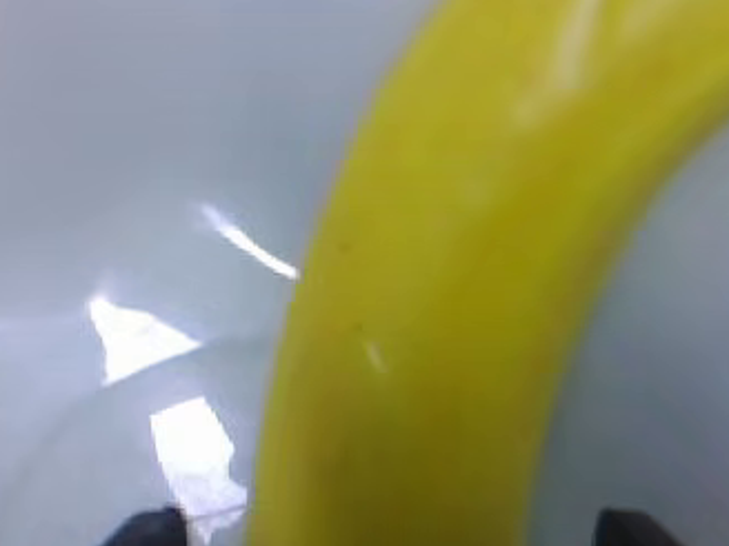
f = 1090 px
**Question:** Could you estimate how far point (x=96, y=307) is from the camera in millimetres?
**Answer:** 176 mm

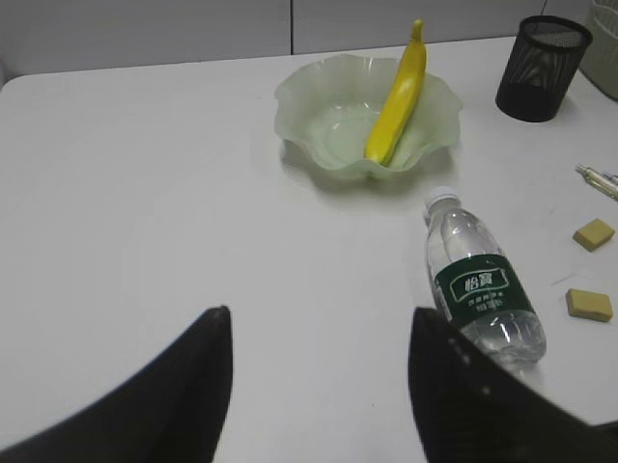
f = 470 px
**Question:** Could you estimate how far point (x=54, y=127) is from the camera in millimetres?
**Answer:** 577 mm

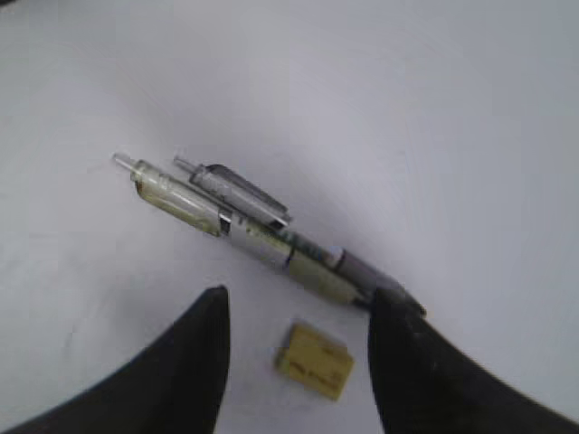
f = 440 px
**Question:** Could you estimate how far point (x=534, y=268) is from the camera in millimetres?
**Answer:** 261 mm

